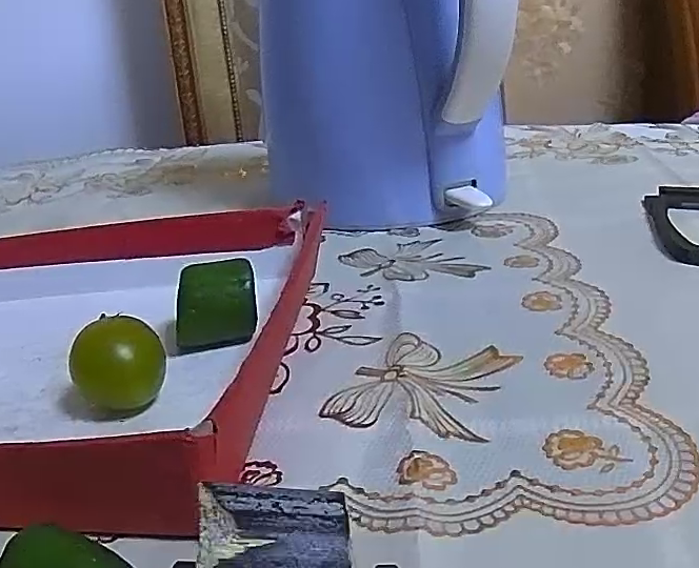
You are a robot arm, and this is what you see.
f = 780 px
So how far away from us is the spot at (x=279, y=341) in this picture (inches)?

10.5 in.

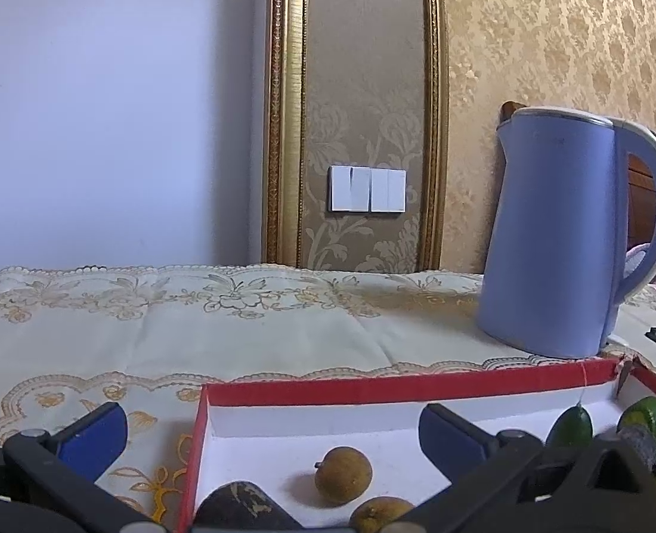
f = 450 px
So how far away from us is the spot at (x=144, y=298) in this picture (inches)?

17.7 in.

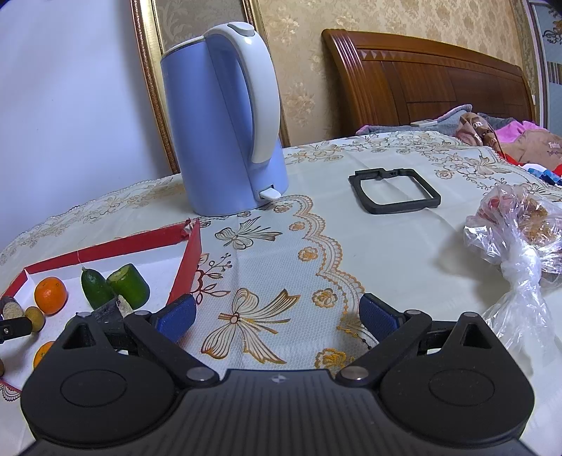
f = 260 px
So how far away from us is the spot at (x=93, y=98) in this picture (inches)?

26.9 in.

